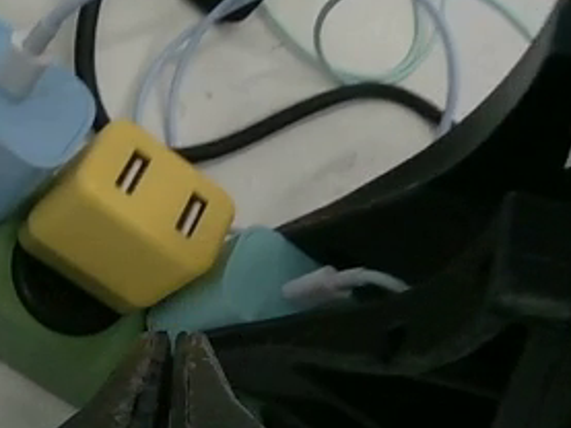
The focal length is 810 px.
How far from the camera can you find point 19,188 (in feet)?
0.616

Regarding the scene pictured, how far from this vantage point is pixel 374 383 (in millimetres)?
187

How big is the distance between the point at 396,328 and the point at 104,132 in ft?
0.274

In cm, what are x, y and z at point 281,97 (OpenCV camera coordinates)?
(-0.2, -4.9, 33.8)

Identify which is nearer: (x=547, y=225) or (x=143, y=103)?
(x=547, y=225)

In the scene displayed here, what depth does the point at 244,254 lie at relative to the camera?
0.208 meters

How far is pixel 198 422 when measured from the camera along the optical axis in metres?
0.099

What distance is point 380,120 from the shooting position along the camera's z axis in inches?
14.61

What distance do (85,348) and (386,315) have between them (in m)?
0.094

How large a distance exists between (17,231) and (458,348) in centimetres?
12.6

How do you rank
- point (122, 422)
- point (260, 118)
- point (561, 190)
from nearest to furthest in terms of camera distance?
point (122, 422) < point (561, 190) < point (260, 118)

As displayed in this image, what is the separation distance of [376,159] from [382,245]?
0.155 m

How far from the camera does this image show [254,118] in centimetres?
32.5

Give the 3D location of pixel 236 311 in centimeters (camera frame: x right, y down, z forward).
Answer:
(-1.3, 2.5, 20.3)

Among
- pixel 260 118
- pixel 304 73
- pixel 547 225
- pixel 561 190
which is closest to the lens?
pixel 547 225

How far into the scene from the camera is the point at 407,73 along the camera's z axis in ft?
1.292

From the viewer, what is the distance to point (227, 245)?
8.29 inches

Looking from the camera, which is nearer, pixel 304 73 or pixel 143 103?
pixel 143 103

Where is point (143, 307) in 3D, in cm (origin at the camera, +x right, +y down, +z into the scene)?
(-3.8, 2.5, 21.4)

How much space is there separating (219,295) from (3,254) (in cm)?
6.0

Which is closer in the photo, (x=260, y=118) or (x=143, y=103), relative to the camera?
(x=143, y=103)

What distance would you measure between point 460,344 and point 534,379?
0.52 inches

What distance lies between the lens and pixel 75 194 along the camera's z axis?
18.5 centimetres
